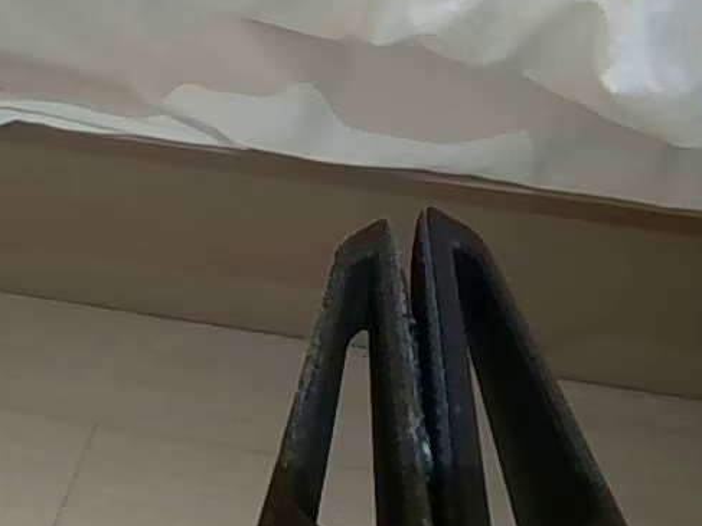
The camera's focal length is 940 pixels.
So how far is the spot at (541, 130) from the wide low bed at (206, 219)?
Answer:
33.1 cm
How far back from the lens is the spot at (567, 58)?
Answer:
46.4 cm
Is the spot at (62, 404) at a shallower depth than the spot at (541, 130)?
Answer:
no
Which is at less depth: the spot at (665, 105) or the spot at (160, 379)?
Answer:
the spot at (665, 105)
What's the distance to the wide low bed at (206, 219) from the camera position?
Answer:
78.9 cm
